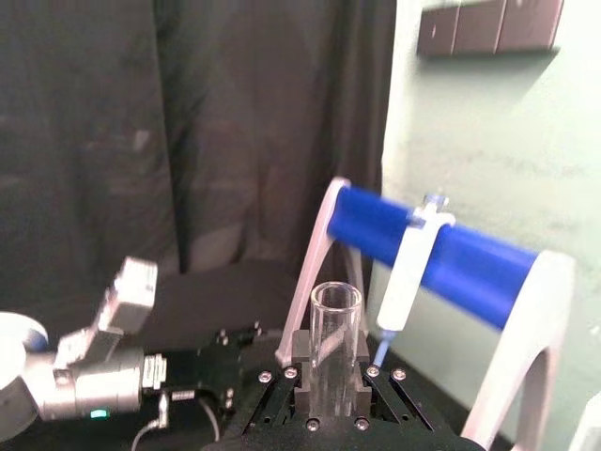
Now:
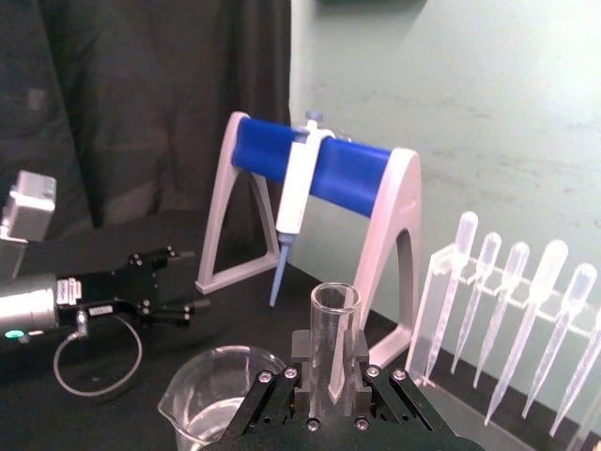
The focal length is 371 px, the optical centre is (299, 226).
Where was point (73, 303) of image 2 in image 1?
[157, 386]
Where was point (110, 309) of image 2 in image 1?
[192, 395]
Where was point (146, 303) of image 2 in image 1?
[230, 392]
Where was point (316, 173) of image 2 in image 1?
[430, 263]
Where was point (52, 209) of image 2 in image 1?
[151, 304]
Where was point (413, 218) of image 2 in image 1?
[555, 335]
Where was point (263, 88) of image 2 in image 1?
[357, 143]
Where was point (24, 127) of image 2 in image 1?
[132, 178]
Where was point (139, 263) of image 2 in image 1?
[225, 342]
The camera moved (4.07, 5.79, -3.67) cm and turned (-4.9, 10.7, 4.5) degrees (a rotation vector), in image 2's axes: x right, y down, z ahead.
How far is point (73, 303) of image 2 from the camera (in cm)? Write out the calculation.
In image 1: (157, 386)
Lens distortion: small
With the camera's turn undone = (157, 386) rotated by (4.9, -10.7, -4.5) degrees = (91, 376)
Shift in y = 376 - 303 = 73 px
Pixels from centre = 376 - 226 = 150 px
Depth = (focal length × move down - pixels from centre × move ahead) / shift = (371 × 5.79 - 150 × (-3.67)) / 73 = (2148.09 - (-550.5)) / 73 = 2698.59 / 73 = 37.0 cm
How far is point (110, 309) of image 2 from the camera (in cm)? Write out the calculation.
In image 1: (192, 395)
Lens distortion: small
With the camera's turn undone = (192, 395) rotated by (4.9, -10.7, -4.5) degrees = (131, 379)
Shift in y = 379 - 309 = 70 px
Pixels from centre = 379 - 226 = 153 px
Depth = (focal length × move down - pixels from centre × move ahead) / shift = (371 × 5.79 - 153 × (-3.67)) / 70 = (2148.09 - (-561.51)) / 70 = 2709.6 / 70 = 38.7 cm
